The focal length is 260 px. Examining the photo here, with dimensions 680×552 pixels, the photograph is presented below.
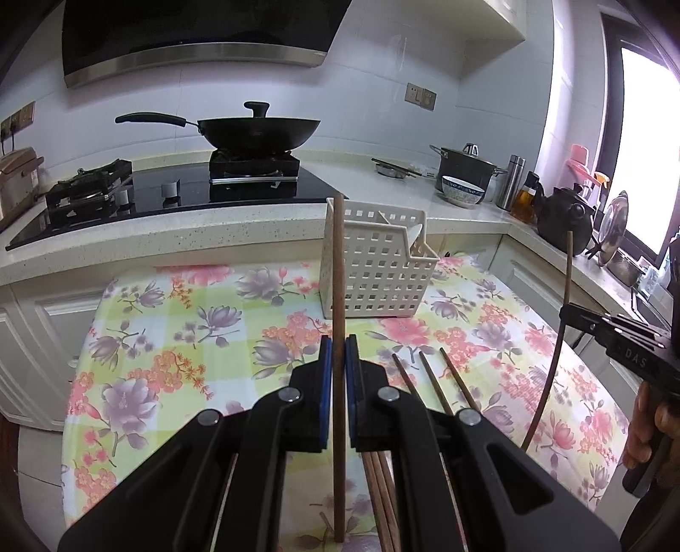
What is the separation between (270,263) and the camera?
45.5cm

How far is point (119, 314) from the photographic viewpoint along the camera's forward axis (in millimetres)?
286

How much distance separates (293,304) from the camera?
0.379m

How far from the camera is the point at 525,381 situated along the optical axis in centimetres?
29.8

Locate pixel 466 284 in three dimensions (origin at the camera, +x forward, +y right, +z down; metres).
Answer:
(0.508, 0.269, 0.010)

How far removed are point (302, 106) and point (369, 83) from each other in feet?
0.966

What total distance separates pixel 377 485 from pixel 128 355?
0.318 m

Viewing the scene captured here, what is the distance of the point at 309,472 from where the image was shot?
0.187 m

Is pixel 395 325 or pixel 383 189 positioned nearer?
pixel 395 325

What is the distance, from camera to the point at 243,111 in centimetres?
72.5

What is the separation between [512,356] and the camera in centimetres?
34.1

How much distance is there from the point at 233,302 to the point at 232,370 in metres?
0.120

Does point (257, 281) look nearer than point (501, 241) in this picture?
Yes

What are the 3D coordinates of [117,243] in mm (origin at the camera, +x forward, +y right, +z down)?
(285, -331, -54)

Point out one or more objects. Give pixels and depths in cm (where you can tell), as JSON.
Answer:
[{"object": "wok", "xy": [259, 132], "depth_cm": 46.0}, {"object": "brown wooden chopstick", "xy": [339, 272]}, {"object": "stone counter", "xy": [238, 221], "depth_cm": 36.6}, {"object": "floral tablecloth", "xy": [179, 323], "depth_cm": 30.6}, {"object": "white slotted basket", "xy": [378, 268], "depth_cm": 32.4}]

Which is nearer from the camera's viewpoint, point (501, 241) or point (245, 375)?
point (245, 375)

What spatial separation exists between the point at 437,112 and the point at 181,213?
1.189 metres

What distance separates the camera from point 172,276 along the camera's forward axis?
0.376 metres
